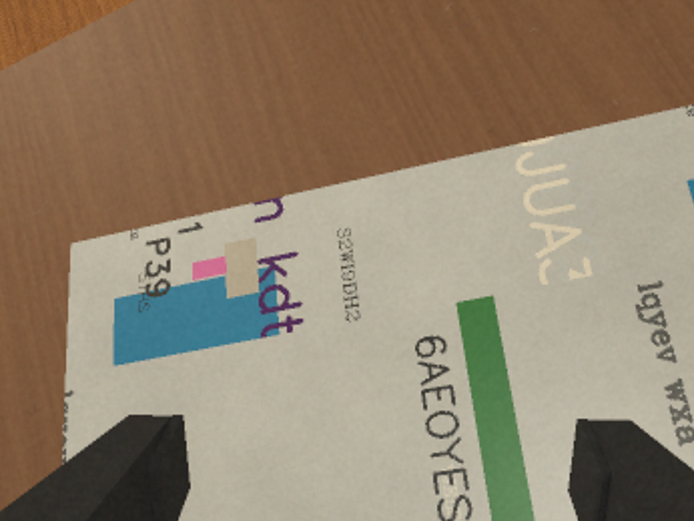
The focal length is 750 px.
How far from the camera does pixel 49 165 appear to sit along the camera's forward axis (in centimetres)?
25.3

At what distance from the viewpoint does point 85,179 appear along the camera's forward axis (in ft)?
0.81

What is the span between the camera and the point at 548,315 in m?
0.19

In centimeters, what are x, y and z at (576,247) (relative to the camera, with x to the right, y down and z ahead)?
(6.0, -0.3, 19.2)

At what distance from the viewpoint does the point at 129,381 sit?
217mm

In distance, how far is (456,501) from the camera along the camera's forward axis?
0.18m

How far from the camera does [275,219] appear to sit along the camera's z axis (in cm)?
22.1

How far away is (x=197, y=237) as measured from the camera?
227 mm

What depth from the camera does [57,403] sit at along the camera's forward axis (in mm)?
222

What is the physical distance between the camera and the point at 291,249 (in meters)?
0.22

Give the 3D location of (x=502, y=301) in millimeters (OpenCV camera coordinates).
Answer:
(41, 11, 193)
